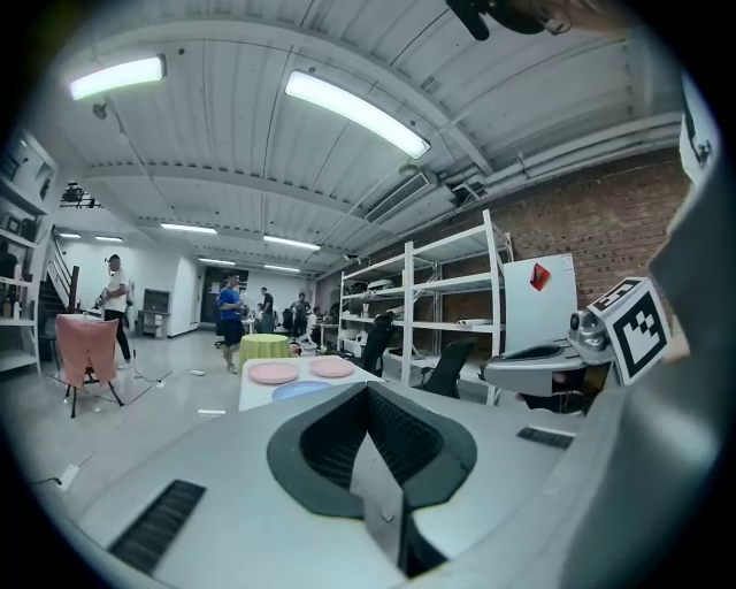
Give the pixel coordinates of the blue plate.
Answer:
(301, 390)

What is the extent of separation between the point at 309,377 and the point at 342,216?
3037 millimetres

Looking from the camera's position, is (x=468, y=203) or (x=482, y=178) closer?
(x=482, y=178)

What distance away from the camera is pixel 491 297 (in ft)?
5.818

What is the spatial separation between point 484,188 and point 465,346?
1.797 m

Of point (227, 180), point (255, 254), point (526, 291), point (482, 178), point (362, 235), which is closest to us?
point (526, 291)

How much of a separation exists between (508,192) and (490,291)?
1231mm

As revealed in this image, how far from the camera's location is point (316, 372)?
828mm

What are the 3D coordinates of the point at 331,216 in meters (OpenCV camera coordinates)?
(-0.682, -1.490, 3.163)

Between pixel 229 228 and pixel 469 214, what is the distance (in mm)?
4886

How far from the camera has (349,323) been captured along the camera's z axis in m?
4.506

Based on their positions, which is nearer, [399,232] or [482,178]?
[482,178]

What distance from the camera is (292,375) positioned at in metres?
0.749

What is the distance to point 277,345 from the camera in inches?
76.58

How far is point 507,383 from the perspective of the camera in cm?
13.9

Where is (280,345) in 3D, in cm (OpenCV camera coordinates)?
(-107.2, 64.1, 196.7)

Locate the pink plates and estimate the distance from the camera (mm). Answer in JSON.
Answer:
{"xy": [273, 372], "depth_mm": 744}

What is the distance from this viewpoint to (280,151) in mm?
1592

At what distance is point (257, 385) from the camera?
1.975 ft
